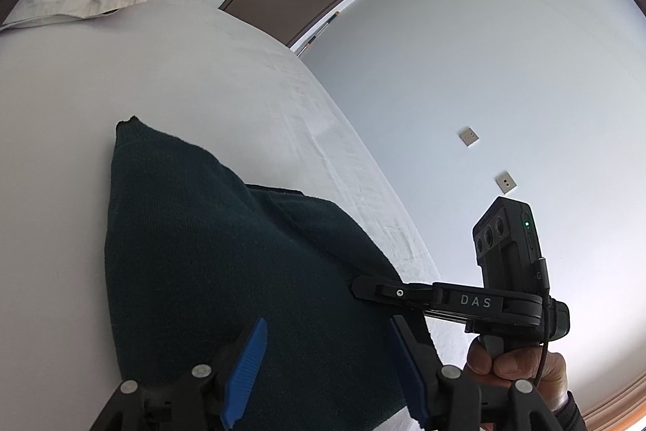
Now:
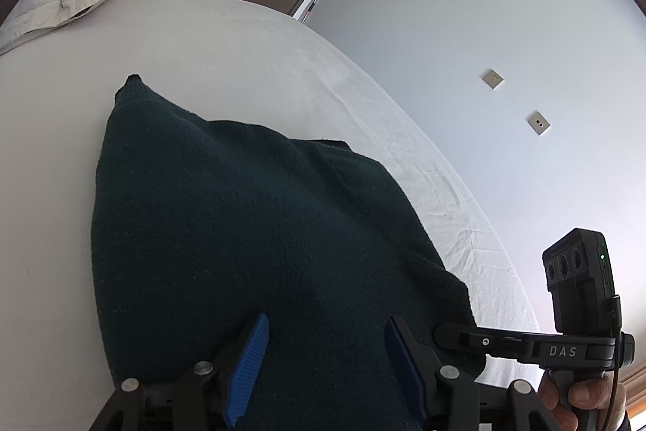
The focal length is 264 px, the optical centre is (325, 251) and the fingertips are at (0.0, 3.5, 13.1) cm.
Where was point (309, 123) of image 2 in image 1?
[293, 175]
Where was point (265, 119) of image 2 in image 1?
[254, 167]
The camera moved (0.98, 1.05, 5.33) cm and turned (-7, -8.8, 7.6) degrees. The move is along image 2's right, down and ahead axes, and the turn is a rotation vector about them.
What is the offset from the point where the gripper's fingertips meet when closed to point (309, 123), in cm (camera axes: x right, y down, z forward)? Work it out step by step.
Match in image 1: (293, 175)
Lens distortion: too large to triangulate
Depth by eye ≈ 30.5 cm
Right of the camera ≈ -2.0 cm
Down from the camera ≈ -16.1 cm
From the fingertips = (right, down, depth) − fingertips = (-2.0, -16.1, 30.5) − (0.0, 3.5, 13.1) = (-2.0, -19.6, 17.4) cm
Is that point where the fingertips would close? no
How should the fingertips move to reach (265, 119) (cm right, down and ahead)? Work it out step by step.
Match in image 1: (254, 167)
Lens distortion: too large to triangulate
Depth by eye ≈ 26.0 cm
Right of the camera ≈ -6.6 cm
Down from the camera ≈ -14.6 cm
From the fingertips = (right, down, depth) − fingertips = (-6.6, -14.6, 26.0) − (0.0, 3.5, 13.1) = (-6.6, -18.1, 12.9) cm
Is that point where the fingertips would close? no
